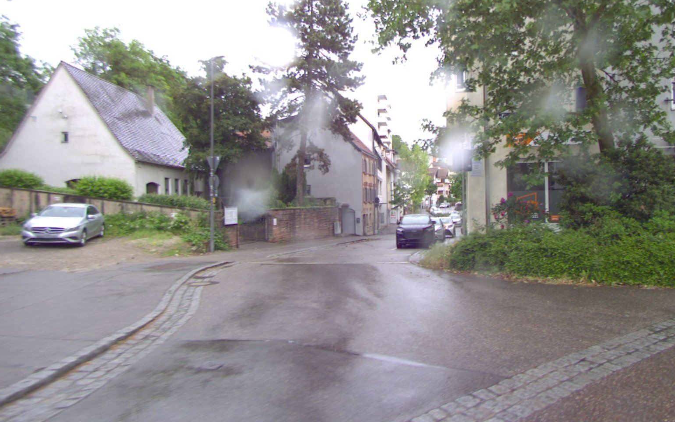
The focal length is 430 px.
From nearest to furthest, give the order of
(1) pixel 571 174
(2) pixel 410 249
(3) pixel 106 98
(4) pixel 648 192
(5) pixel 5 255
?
(4) pixel 648 192, (1) pixel 571 174, (5) pixel 5 255, (2) pixel 410 249, (3) pixel 106 98

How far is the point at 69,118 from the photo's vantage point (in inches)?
1135

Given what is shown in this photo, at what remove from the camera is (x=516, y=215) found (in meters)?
11.5

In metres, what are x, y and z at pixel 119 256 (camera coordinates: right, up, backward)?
(-7.11, -1.42, -14.70)

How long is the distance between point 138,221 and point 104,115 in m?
12.4

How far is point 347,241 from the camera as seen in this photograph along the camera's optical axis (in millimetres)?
28050

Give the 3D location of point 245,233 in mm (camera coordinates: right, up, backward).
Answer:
(-5460, -1288, -26236)

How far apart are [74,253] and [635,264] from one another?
15.6 metres

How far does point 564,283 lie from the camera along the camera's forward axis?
8.33 m

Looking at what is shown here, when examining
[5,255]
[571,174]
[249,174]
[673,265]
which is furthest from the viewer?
[249,174]

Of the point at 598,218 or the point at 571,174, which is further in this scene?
the point at 571,174

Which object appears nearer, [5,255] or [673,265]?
[673,265]

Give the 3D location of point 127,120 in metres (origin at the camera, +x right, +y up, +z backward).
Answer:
(-14.86, 6.17, -31.75)

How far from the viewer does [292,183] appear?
3196 cm

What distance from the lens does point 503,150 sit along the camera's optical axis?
16.9 meters

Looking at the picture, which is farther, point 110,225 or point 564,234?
point 110,225

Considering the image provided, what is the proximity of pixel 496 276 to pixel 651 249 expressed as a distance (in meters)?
2.95

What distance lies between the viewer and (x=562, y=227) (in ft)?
32.6

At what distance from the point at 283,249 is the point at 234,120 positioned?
49.2 feet

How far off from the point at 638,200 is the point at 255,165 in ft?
106

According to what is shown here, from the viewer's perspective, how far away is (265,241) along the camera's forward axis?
968 inches

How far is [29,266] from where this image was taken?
11.7m

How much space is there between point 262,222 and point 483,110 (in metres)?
17.5
